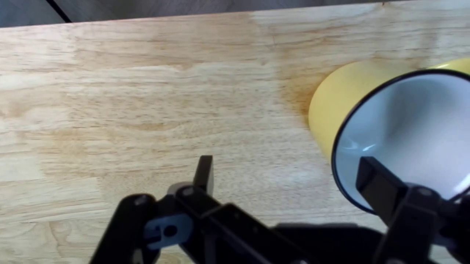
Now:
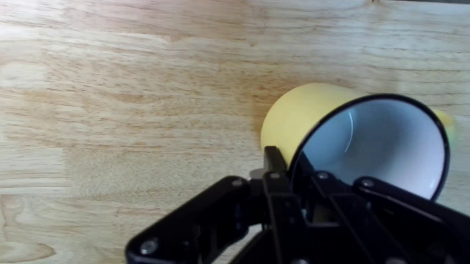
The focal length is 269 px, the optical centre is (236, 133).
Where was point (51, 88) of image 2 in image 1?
[76, 126]
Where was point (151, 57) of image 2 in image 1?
[166, 87]
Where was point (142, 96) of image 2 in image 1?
[163, 124]
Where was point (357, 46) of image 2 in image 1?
[368, 52]
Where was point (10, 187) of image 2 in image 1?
[56, 214]
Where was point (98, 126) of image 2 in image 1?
[126, 154]
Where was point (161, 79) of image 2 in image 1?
[179, 105]
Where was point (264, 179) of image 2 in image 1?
on the gripper
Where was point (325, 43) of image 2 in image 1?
[336, 53]
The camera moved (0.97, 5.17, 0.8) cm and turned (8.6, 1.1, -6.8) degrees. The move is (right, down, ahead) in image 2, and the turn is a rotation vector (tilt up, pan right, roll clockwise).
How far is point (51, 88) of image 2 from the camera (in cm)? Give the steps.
Same point in image 1: (76, 126)
Lens distortion: small
Without the rotation = (76, 126) rotated by (-8.6, -1.1, 6.8) degrees = (68, 147)
Parallax in y = 147 - 88 = 59 px
Pixels from centre = 147 - 133 = 14 px
Depth = (focal length · move down - pixels from centre · move ahead) / parallax = (269 · 5.17 - 14 · 0.8) / 59 = (1390.73 - 11.2) / 59 = 1379.53 / 59 = 23.4 cm
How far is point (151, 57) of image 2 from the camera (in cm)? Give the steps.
Same point in image 1: (166, 87)
Lens distortion: small
Without the rotation = (166, 87) rotated by (-8.6, -1.1, 6.8) degrees = (165, 119)
Parallax in y = 119 - 57 = 62 px
Pixels from centre = 119 - 133 = -14 px
Depth = (focal length · move down - pixels from centre · move ahead) / parallax = (269 · 5.17 - (-14) · 0.8) / 62 = (1390.73 - (-11.2)) / 62 = 1401.93 / 62 = 22.6 cm
